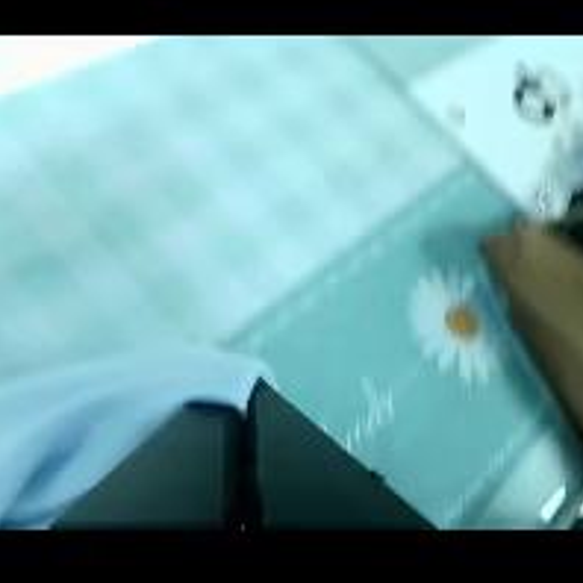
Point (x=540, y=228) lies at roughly 72.0 cm from the camera.
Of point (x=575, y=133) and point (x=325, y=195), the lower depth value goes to point (x=325, y=195).
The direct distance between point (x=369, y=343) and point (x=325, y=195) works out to 14.6 cm.
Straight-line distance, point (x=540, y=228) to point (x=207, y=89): 35.5 cm.
